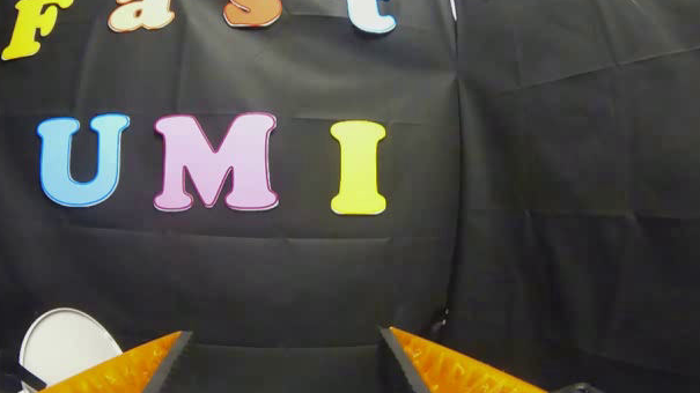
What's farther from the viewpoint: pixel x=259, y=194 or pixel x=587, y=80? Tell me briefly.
Between pixel x=259, y=194 and pixel x=587, y=80, the object deeper in the scene is pixel x=259, y=194.
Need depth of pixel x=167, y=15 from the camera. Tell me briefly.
Pixel x=167, y=15 has a depth from the camera of 1044 millimetres.
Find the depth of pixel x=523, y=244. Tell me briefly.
The camera sees pixel x=523, y=244 at a depth of 966 millimetres.
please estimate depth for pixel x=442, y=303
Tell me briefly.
Measured from the camera, pixel x=442, y=303 is 1215 millimetres away.
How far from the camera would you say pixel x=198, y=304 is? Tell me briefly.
Pixel x=198, y=304 is at a depth of 1043 millimetres.
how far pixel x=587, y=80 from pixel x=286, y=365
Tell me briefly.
The 3D distance between pixel x=587, y=80 and pixel x=286, y=365 comes to 1285 millimetres.
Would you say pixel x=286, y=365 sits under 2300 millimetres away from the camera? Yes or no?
Yes
